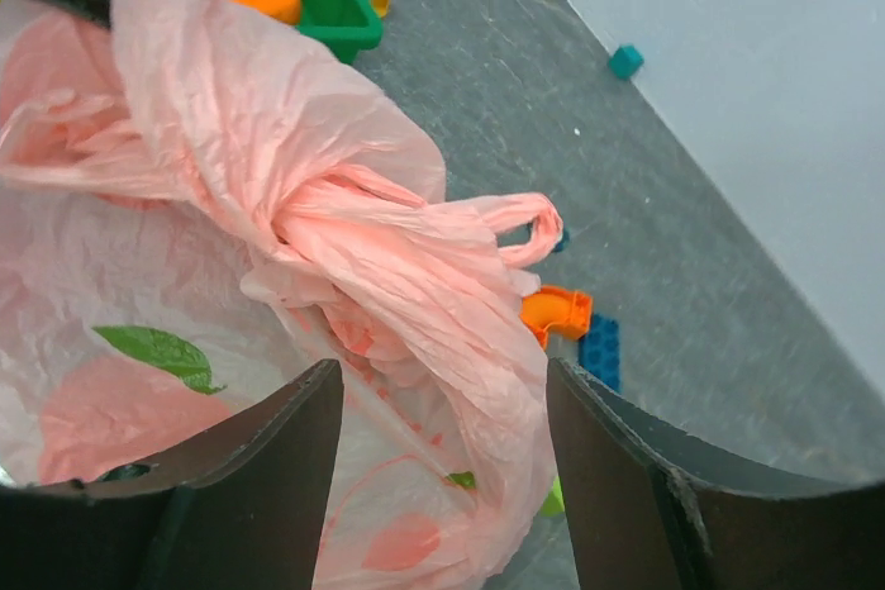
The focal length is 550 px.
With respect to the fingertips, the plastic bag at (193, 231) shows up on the left side of the frame.
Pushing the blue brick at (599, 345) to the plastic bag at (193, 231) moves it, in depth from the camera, closer
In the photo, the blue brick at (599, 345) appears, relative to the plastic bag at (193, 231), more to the right.
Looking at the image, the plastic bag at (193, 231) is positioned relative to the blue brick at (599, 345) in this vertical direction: up.
